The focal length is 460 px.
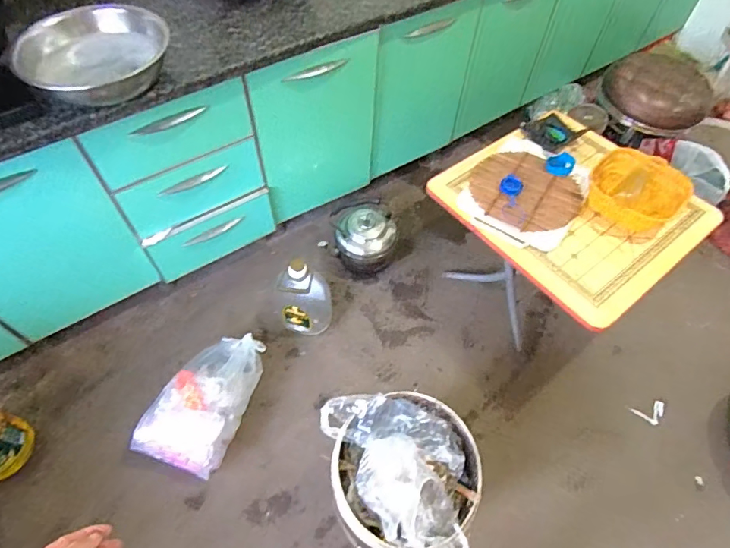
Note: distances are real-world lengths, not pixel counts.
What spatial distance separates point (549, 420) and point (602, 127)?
134.9cm

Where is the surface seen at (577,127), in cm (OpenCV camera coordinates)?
(65.9, -45.5, 141.7)

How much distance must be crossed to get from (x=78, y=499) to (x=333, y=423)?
2.928 feet

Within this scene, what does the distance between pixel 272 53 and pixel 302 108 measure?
26.0cm

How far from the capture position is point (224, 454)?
4.161ft

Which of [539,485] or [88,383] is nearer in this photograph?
[539,485]

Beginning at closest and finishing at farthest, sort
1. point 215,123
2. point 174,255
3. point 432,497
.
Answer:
point 432,497 → point 215,123 → point 174,255

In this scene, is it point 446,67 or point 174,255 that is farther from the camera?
point 446,67

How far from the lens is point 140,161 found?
1.17m

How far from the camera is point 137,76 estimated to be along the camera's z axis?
992 millimetres

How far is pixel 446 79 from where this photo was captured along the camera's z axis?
165.4 cm

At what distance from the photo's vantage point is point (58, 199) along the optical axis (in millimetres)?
1128

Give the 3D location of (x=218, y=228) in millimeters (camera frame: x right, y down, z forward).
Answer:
(-473, -146, 1481)

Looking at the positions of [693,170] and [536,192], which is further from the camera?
[693,170]

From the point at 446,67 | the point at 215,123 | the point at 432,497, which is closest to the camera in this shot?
the point at 432,497

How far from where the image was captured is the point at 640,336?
1.48 meters

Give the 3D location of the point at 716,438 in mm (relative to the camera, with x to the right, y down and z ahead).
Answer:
(1033, 483, 1344)

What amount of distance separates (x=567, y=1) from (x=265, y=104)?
4.271 ft

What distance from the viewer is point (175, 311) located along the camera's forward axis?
152.8 centimetres

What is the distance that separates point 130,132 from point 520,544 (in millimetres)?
1431

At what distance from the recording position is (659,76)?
1.47 meters

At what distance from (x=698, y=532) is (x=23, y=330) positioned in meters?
2.01

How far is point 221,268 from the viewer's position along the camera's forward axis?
63.57 inches
